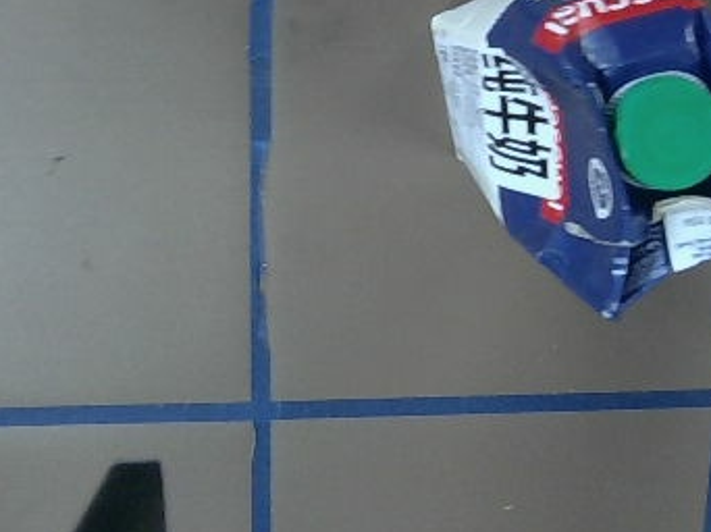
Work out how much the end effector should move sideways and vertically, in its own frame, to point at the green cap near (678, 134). It's 6.8 centimeters to the right and 4.6 centimeters up in the gripper's frame.
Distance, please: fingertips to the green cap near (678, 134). I'd put it at 13.5 centimeters.
